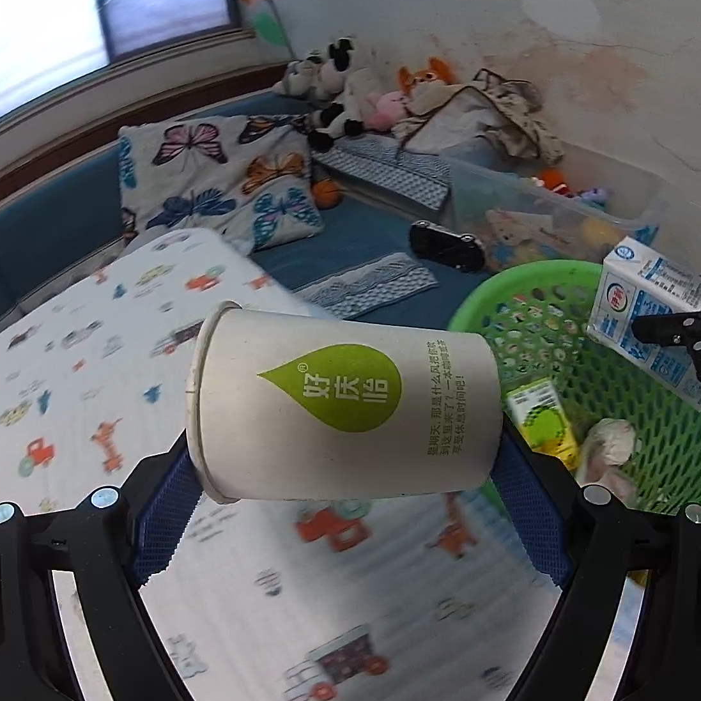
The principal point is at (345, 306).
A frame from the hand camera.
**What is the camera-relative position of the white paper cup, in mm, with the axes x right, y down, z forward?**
(-11, 23, 93)

